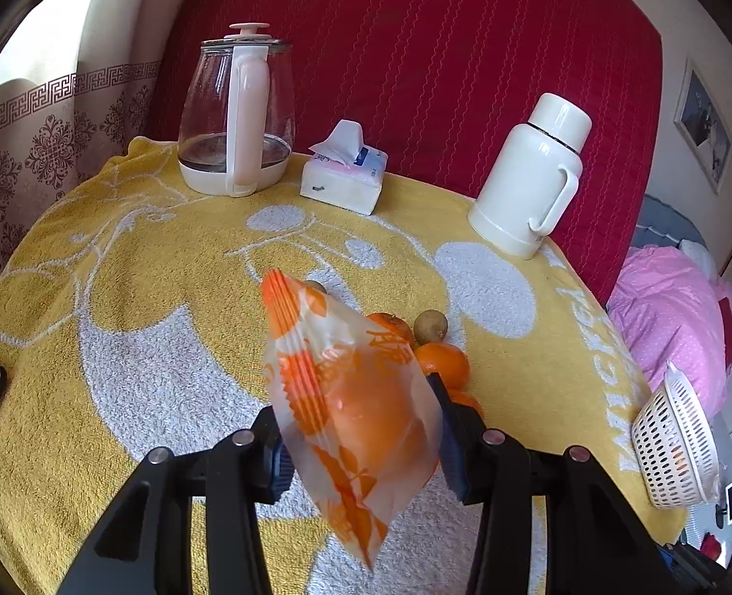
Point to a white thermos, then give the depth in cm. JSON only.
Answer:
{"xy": [531, 178], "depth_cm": 32.3}

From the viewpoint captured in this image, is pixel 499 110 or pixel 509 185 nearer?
pixel 509 185

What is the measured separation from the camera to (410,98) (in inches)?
24.73

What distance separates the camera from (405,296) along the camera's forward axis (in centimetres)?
25.3

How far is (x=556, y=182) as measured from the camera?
1.001 feet

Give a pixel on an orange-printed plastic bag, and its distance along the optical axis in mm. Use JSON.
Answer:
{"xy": [357, 411], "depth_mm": 68}

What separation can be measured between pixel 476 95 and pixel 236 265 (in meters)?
0.771

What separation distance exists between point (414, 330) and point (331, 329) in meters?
0.149

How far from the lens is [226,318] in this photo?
0.188 meters

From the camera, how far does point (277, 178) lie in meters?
0.335

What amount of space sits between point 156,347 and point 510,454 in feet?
0.639

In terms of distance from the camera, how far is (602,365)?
26.6cm

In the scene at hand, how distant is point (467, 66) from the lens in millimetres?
586

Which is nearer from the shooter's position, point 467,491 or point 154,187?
point 467,491

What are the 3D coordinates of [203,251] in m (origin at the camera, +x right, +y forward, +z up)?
(-0.136, 0.221, 0.039)

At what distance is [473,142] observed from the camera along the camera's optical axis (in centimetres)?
69.1

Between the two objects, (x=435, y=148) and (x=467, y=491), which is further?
(x=435, y=148)

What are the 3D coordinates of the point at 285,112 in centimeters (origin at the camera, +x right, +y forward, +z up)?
(-9.6, 29.6, 22.1)

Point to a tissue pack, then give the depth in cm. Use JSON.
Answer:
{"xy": [343, 178], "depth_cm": 31.6}

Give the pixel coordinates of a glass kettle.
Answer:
(236, 115)

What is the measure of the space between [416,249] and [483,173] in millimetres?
580
